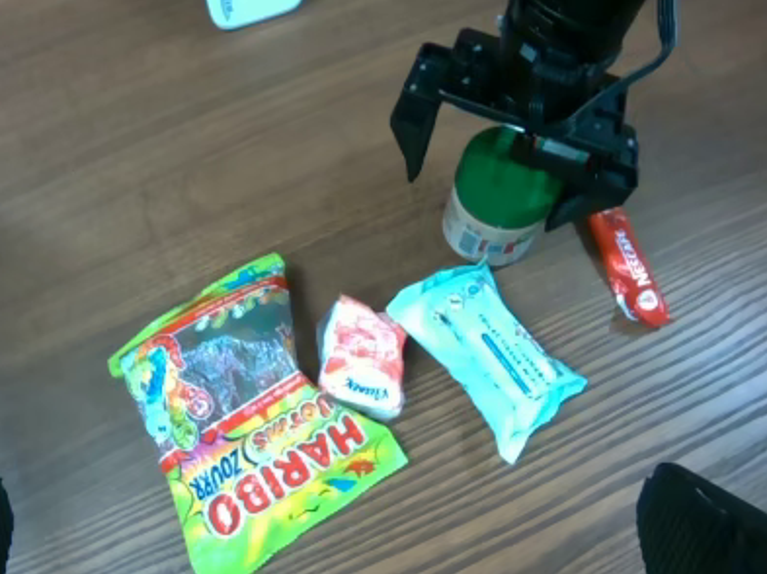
How much does the wrist need to advance for the fingertips to be even with the teal packet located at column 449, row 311? Use a full sentence.

The axial distance from the jaws to the teal packet is 28.8 centimeters.

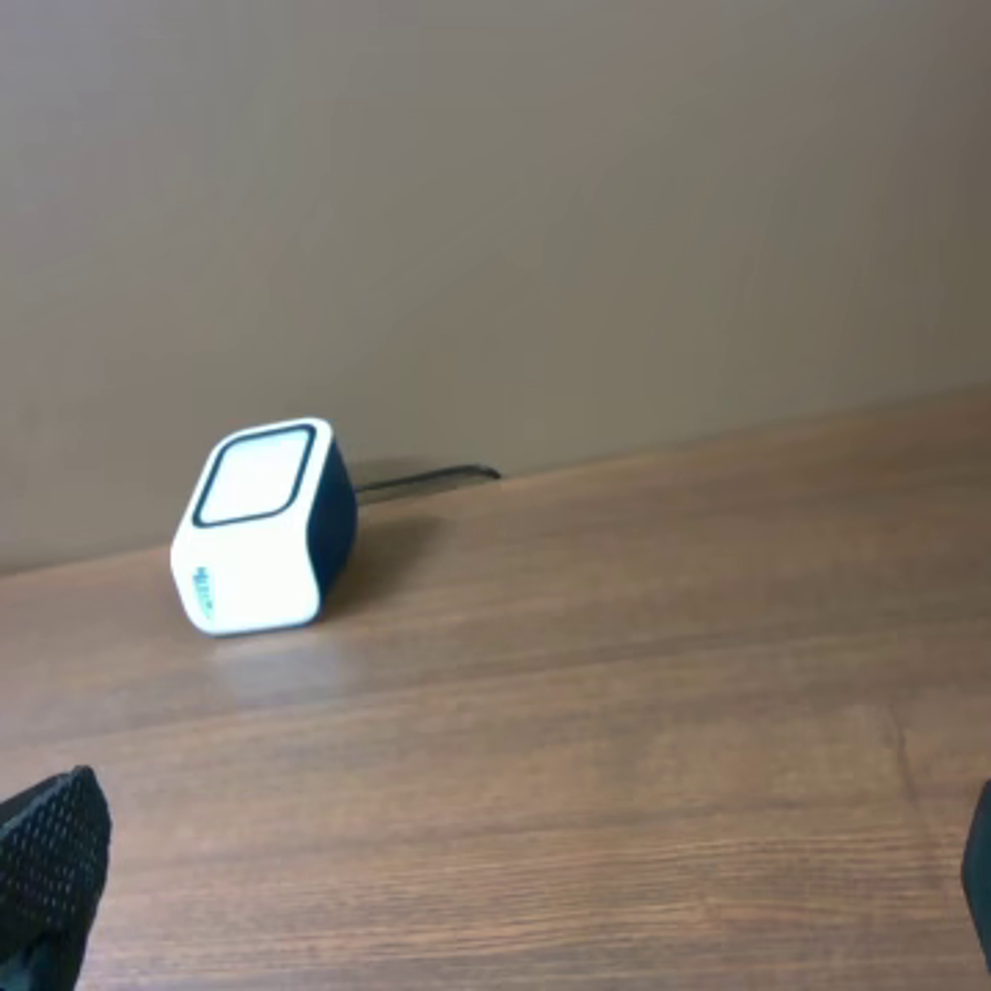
How much does the wrist need to advance for the fingertips to be even with the white barcode scanner? Use a full sentence.

The axial distance from the jaws to the white barcode scanner is 38.4 centimeters.

